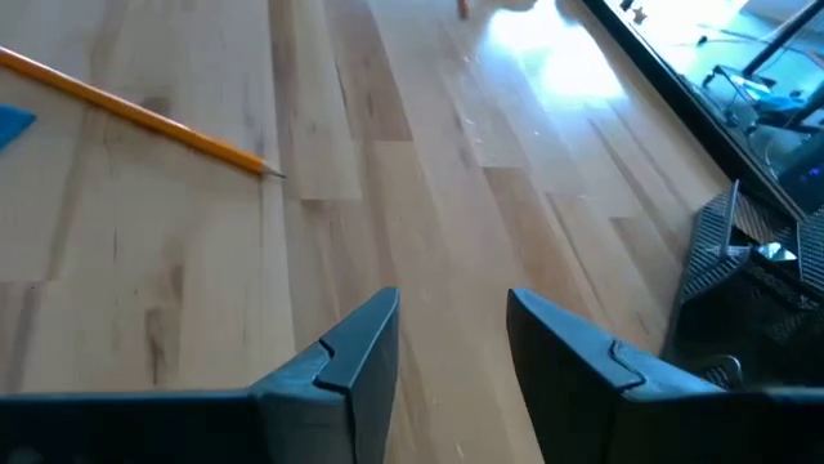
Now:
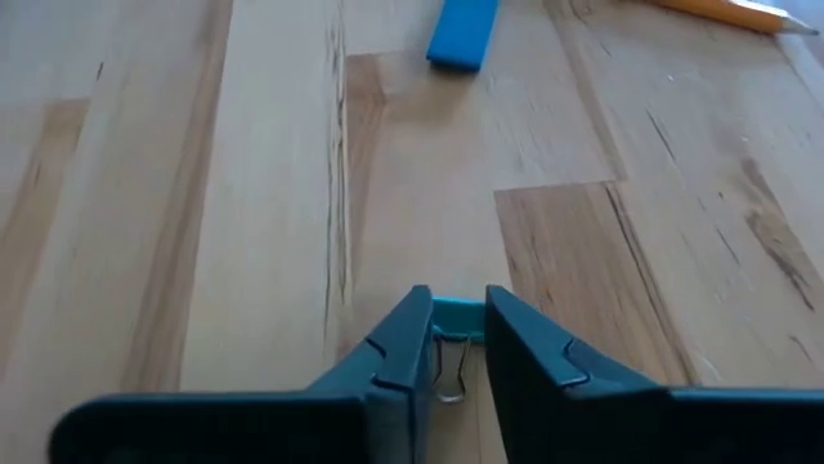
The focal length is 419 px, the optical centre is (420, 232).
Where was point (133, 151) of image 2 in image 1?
out of view
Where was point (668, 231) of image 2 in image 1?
[66, 322]
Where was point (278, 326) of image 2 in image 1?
out of view
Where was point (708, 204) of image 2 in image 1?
[120, 300]
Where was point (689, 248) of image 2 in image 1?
[77, 335]
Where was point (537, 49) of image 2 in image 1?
[44, 165]
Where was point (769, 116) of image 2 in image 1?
[219, 234]
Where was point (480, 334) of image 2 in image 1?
on the gripper
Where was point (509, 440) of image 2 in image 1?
on the gripper
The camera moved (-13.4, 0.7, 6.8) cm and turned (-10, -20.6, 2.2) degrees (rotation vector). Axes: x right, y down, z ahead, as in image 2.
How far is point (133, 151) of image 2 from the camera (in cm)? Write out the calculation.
Match in image 1: out of view, so can't triangulate
Depth by eye ≈ 12.7 cm
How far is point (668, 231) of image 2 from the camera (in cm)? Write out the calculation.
Match in image 1: (66, 322)
Lens distortion: small
Corrected for the turn = (66, 322) rotated by (10, 20.6, -2.2) degrees = (277, 245)
Parallax in x = 277 - 668 = -391 px
Pixels from centre = 277 - 420 = -143 px
Depth = (focal length · move right - pixels from centre · move ahead) / parallax = (419 · (-13.4) - (-143) · 6.8) / (-391) = (-5614.6 - (-972.4)) / (-391) = -4642.2 / (-391) = 11.9 cm
